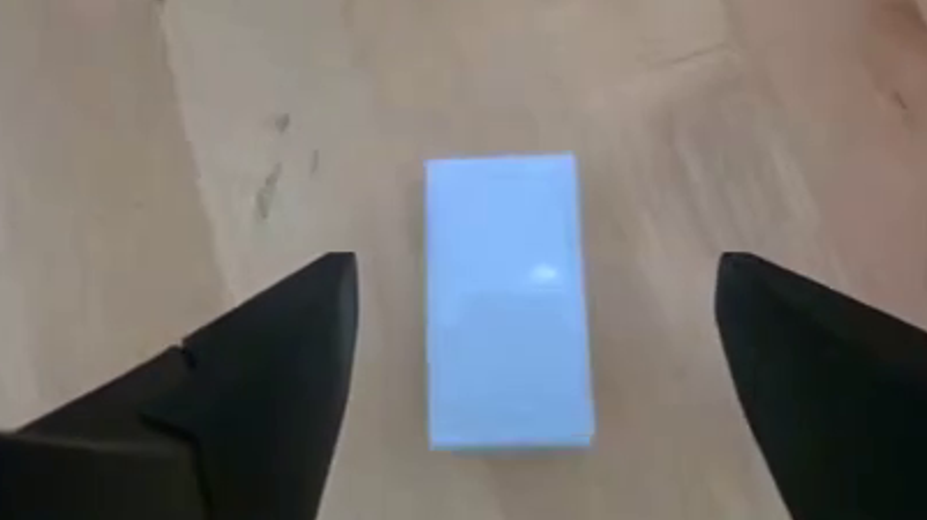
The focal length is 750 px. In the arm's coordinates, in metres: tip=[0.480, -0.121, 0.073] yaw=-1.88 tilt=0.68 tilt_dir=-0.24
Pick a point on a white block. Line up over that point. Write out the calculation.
White block: pixel (507, 301)
Spot straight below the gripper: (529, 316)
Gap right in the image ≈ -0.005 m
Gap up in the image ≈ 0.003 m
Image right, in the arm's axes = (cos(yaw), sin(yaw)) = (cos(-1.88), sin(-1.88)) = (-0.304, -0.953)
Image up, in the arm's axes = (-sin(yaw), cos(yaw)) = (0.953, -0.304)
Move = gap right · image right + gap up · image up = -0.005 · (-0.304, -0.953) + 0.003 · (0.953, -0.304) = (0.004, 0.004) m
Goal = tip + move = (0.480, -0.121) + (0.004, 0.004) = (0.484, -0.117) m
Distance to move = √(0.004² + 0.004²) = 0.006 m
Lined up to begin with (within 0.02 m)? 0.006 < 0.02, so yes
